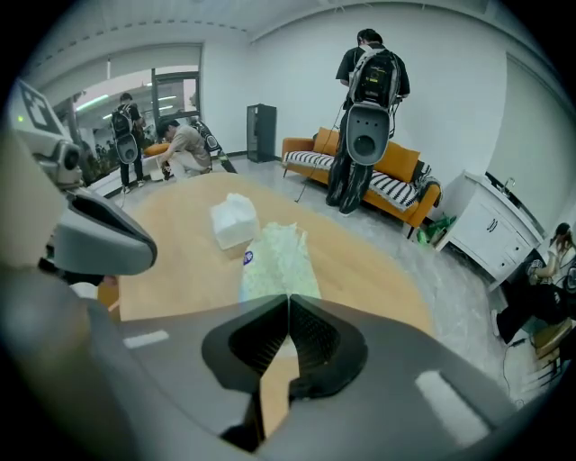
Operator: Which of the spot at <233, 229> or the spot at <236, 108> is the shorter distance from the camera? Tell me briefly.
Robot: Pretty sure it's the spot at <233, 229>.
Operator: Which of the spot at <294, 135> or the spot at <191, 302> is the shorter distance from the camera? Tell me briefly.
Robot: Pretty sure it's the spot at <191, 302>.
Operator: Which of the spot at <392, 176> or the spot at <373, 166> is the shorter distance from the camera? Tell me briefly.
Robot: Pretty sure it's the spot at <373, 166>.
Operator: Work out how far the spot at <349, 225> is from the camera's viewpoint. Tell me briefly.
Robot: Roughly 1106 mm from the viewpoint.
